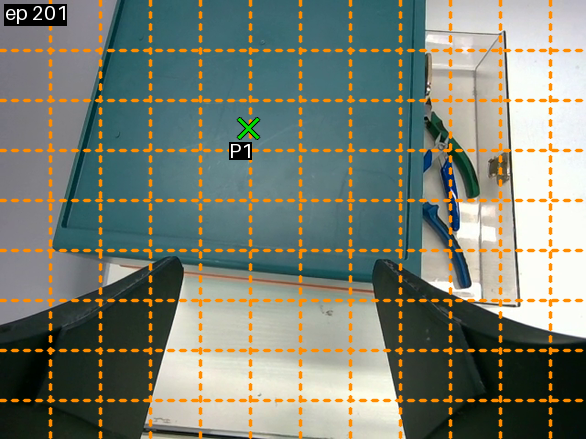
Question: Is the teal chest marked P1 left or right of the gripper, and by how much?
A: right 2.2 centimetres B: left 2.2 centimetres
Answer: B

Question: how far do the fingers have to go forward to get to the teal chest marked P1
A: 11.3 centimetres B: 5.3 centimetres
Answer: A

